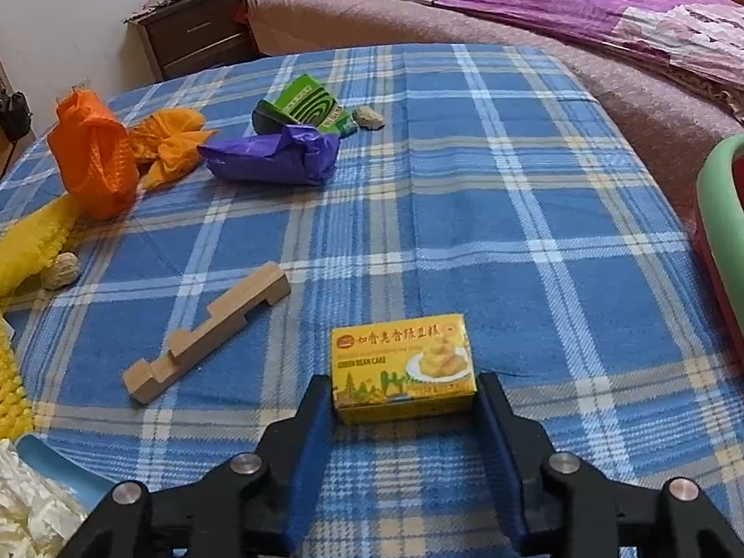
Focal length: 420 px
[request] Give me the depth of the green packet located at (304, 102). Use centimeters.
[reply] 24.6 cm
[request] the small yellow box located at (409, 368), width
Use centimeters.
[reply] 4.1 cm
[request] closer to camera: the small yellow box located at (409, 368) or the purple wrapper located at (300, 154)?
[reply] the small yellow box
